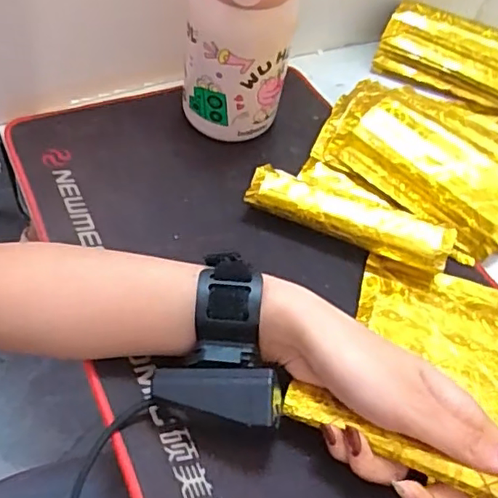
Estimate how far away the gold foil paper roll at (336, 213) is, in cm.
42.0
